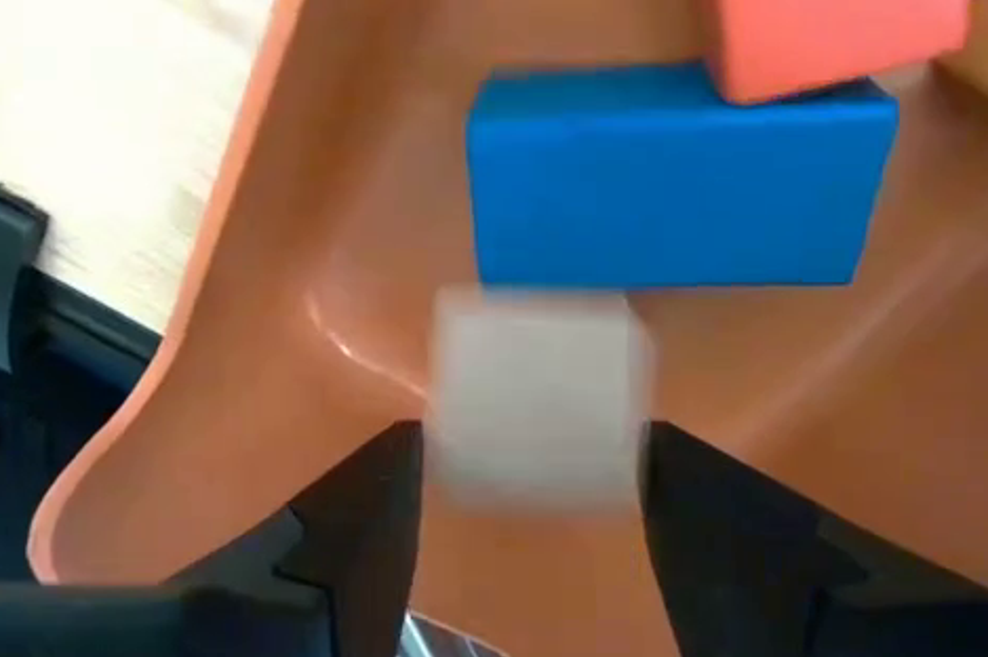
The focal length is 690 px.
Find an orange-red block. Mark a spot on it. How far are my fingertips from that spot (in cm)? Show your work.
Where the fingertips would meet: pixel (530, 446), depth ≈ 10.9 cm
Orange-red block: pixel (833, 11), depth ≈ 8.7 cm
Forward = object depth − fingertip depth = 8.7 − 10.9 = -2.2 cm
Right of the fingertips ≈ 3.7 cm
Down from the fingertips ≈ -6.0 cm
Straight-line distance = √(forward² + right² + down²) = √((-2.2)² + 3.7² + (-6.0)²) = 7.4 cm
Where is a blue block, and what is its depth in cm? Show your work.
Position in the image: (651, 186)
Edges: (471, 181), (881, 170)
Size in the image = √((881 − 471)² + (181 − 170)²) = 410 px
Actual size ≈ 5.8 cm
Distance from the camera = focal length × actual size / size in the image = 690 × 5.8 / 410 = 9.8 cm
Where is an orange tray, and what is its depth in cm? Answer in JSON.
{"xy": [921, 388], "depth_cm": 13.8}
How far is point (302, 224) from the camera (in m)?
0.142
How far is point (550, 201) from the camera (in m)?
0.104
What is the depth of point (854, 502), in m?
0.140
